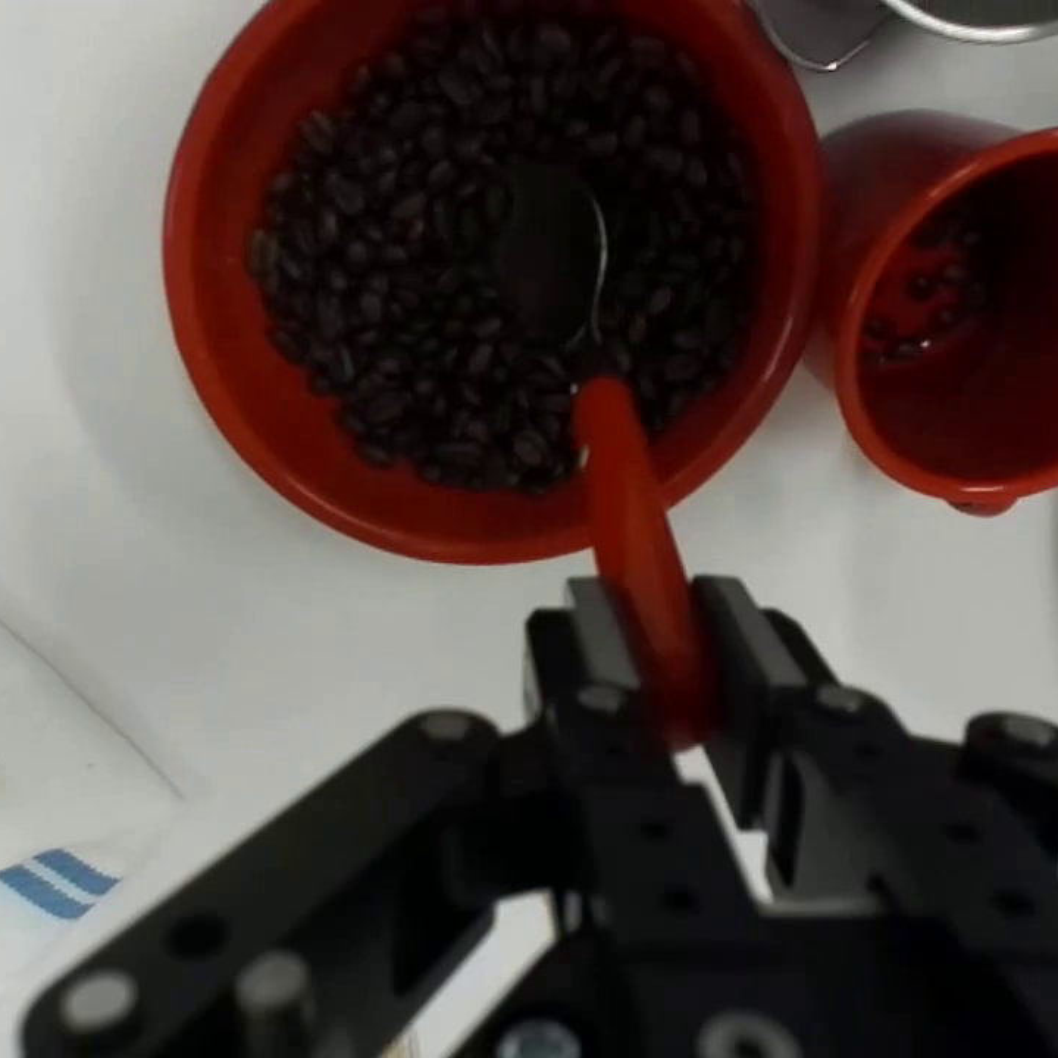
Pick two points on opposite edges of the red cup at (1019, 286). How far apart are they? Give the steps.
Real size ≈ 9.0 cm
Opposite edges: (1003, 511), (1030, 133)
Size in the image = sqrt((1030 - 1003)^2 + (511 - 133)^2) = 379 px
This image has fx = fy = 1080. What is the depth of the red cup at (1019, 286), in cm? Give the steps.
Distance from the camera = focal length * real size / size in the image = 1080 * 9.0 / 379 = 25.6 cm
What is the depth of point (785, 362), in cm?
27.7
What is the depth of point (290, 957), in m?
0.091
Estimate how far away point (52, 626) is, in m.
0.367
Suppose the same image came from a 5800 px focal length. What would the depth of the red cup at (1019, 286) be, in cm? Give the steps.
Distance from the camera = focal length * real size / size in the image = 5800 * 9.0 / 379 = 137.7 cm
